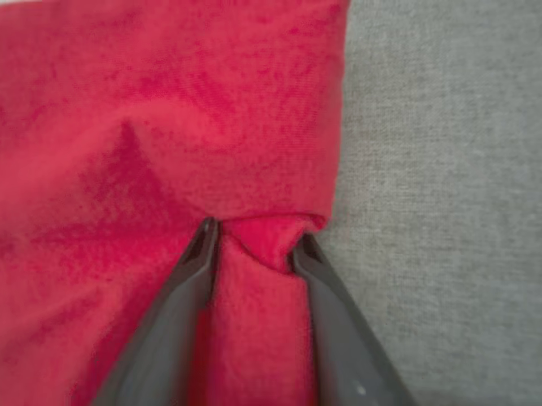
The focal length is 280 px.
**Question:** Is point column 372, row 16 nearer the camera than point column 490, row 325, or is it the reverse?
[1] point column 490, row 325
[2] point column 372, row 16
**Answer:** [1] point column 490, row 325

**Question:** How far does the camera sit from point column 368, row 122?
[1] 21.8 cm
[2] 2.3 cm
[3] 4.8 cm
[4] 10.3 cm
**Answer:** [4] 10.3 cm

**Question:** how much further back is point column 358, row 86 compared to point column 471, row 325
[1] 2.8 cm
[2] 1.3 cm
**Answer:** [1] 2.8 cm

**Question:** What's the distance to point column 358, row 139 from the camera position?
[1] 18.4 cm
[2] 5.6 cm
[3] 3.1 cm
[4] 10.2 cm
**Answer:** [4] 10.2 cm

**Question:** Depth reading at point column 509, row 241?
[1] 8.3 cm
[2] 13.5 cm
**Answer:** [1] 8.3 cm

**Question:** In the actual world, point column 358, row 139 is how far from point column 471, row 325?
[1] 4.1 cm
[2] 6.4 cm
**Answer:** [2] 6.4 cm

